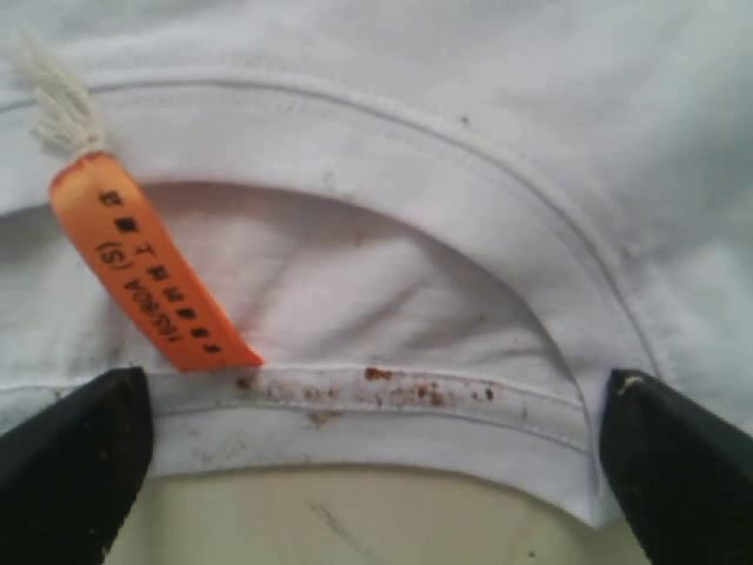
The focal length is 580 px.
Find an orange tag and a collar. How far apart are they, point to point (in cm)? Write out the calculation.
Orange tag: pixel (146, 265), depth ≈ 10.2 cm
Collar: pixel (388, 406), depth ≈ 12.4 cm
Difference across the image ≈ 5.3 cm
Depth difference = 12.4 − 10.2 = 2.2 cm
Distance = √(difference across the image² + depth difference²) = √(5.3² + 2.2²) = 5.7 cm
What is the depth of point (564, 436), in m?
0.127
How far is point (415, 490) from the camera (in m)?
0.131
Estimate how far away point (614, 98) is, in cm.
10.8
